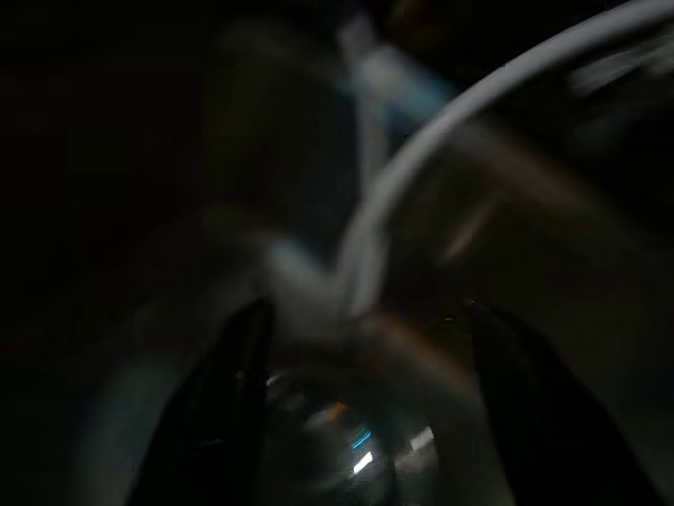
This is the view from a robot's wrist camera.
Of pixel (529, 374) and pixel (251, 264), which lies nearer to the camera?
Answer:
pixel (529, 374)
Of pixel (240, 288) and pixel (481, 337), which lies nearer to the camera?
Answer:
pixel (481, 337)
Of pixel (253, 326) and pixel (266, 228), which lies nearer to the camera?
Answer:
pixel (253, 326)
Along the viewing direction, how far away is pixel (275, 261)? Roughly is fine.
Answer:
about 370 mm
